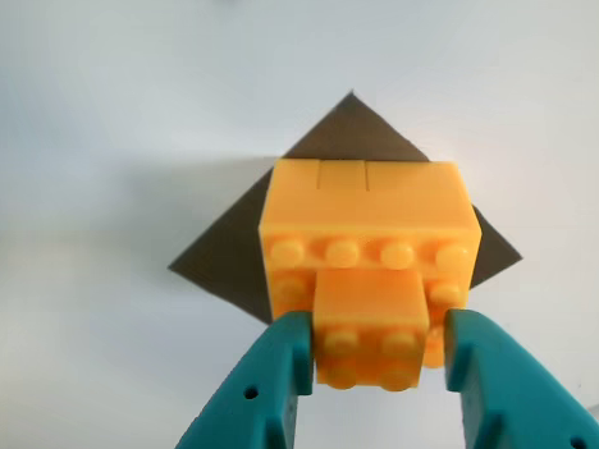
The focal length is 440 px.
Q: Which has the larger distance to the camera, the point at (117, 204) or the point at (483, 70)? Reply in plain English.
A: The point at (117, 204) lies farther out.
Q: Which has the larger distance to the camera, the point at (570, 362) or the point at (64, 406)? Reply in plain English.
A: The point at (64, 406) lies farther out.
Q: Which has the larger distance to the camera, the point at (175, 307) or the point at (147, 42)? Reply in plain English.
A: The point at (175, 307) lies farther out.
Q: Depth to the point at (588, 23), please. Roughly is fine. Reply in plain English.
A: The camera is 62 millimeters from the point at (588, 23).
